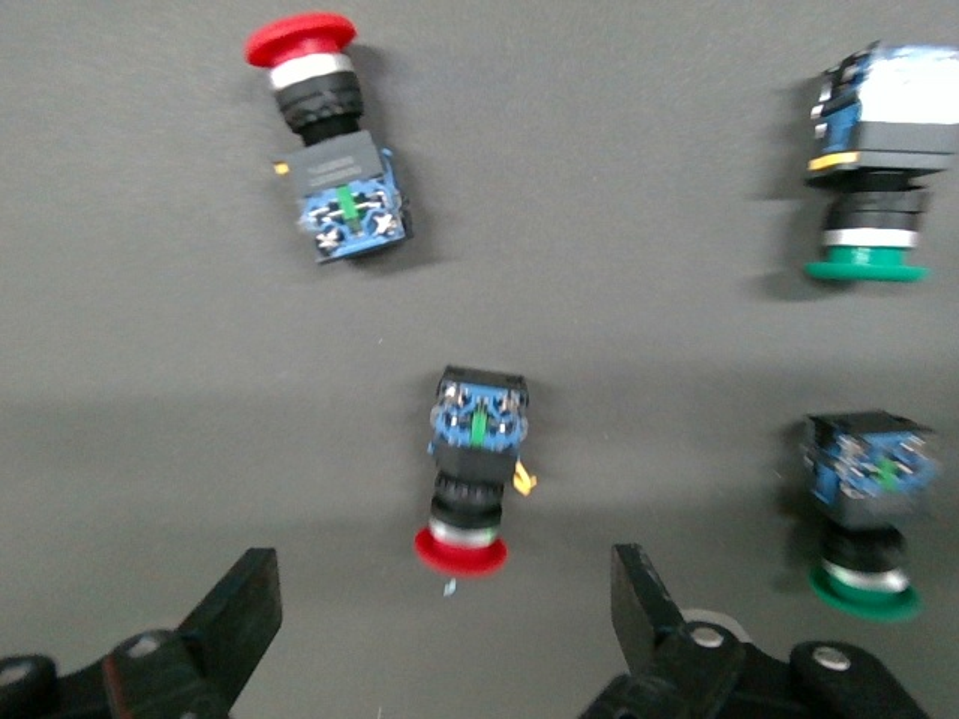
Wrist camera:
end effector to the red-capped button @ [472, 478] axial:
5.8 cm
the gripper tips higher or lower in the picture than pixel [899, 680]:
higher
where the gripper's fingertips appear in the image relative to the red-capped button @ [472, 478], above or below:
below
